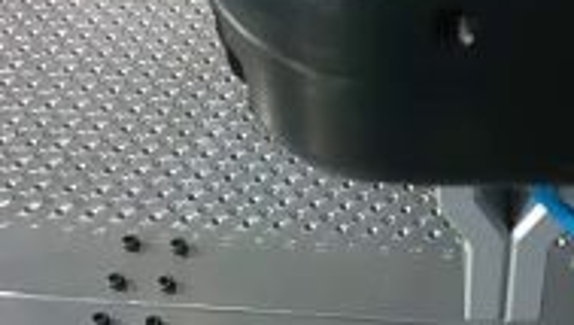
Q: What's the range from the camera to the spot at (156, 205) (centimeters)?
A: 62.1 cm
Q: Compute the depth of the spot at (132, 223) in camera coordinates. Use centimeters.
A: 61.1 cm
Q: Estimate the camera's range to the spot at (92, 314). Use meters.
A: 0.558 m
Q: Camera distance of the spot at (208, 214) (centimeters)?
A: 61.1 cm
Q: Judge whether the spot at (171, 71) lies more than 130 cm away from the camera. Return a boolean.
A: False
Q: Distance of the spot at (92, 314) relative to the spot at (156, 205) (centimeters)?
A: 9.2 cm
